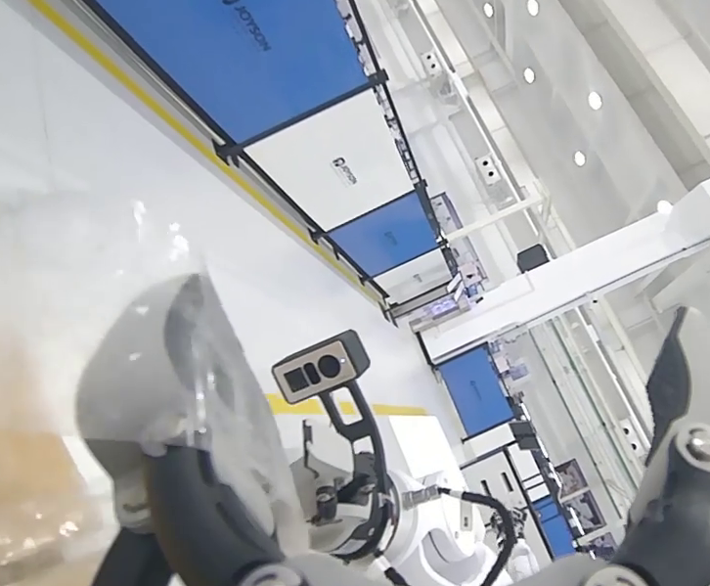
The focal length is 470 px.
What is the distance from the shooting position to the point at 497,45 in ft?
25.34

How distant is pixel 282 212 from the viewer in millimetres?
3880

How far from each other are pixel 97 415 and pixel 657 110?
7.33 m

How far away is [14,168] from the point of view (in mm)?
1533

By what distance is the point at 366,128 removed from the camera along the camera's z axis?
3.19m

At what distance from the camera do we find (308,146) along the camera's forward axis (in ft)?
10.65

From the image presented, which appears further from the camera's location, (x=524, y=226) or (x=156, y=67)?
(x=524, y=226)

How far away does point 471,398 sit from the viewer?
632.9 centimetres

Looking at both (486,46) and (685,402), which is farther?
(486,46)

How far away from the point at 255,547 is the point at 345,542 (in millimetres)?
269

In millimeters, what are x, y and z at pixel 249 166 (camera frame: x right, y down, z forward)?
(-708, -864, 3346)

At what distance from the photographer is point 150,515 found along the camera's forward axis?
0.282 feet

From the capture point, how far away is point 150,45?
2367 mm

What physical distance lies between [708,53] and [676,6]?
0.76m

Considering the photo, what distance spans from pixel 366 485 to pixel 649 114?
7.22 meters

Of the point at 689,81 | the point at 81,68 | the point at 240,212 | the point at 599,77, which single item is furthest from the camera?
the point at 599,77

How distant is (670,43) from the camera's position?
205.31 inches

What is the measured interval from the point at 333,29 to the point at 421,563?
8.675 feet

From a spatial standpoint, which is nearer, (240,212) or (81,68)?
(81,68)

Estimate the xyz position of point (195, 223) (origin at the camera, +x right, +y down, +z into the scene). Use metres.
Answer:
(-0.775, -0.343, 2.449)

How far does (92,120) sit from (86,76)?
0.23 m

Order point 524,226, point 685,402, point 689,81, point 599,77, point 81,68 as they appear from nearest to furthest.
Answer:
point 685,402 < point 81,68 < point 689,81 < point 599,77 < point 524,226

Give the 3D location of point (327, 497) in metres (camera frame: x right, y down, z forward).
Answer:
(-0.016, 0.122, 0.285)
